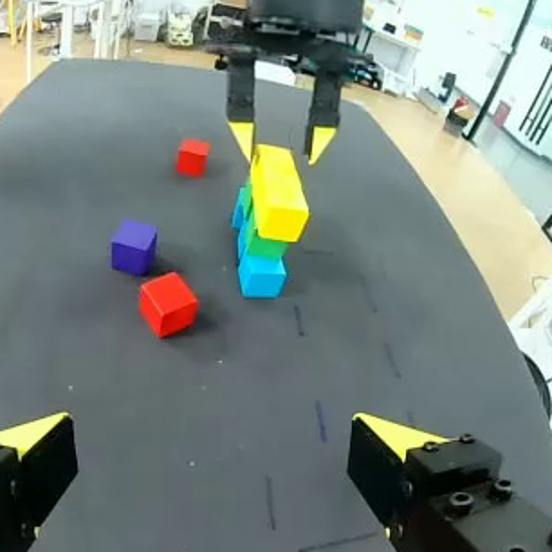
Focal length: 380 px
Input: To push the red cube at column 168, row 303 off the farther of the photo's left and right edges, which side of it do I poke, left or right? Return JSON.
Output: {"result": "left"}
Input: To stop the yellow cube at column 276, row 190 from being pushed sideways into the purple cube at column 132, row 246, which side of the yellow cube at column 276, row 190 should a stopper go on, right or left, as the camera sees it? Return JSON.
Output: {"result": "left"}
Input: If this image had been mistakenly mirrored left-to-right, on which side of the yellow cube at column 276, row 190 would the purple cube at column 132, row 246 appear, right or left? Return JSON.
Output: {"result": "right"}
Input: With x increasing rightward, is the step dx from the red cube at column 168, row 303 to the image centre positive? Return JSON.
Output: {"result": "yes"}
